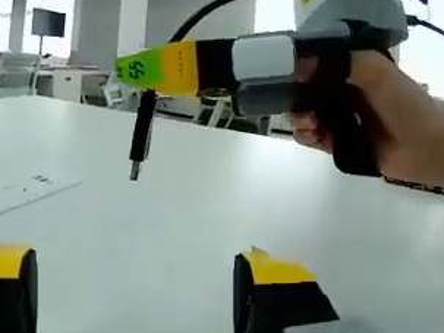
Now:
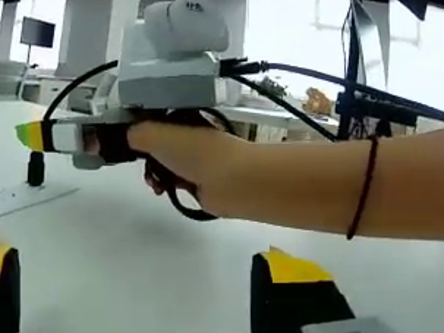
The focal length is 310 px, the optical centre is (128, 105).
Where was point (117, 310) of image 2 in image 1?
[106, 283]
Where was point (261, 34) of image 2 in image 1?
[272, 15]
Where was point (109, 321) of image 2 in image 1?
[98, 292]
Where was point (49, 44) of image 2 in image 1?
[60, 34]
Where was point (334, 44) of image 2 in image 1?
hidden
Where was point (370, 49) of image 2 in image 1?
hidden
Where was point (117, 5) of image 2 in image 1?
out of view
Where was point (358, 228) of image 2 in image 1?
moved
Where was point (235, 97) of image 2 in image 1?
hidden
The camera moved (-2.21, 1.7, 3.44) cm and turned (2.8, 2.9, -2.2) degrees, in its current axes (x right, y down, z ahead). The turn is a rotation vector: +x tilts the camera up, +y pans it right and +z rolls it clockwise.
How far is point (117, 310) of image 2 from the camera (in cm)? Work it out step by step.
In image 1: (106, 283)
Lens distortion: too large to triangulate
Depth: about 13.5 cm
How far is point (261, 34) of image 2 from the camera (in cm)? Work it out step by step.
In image 1: (272, 15)
Lens distortion: too large to triangulate
Depth: about 422.4 cm
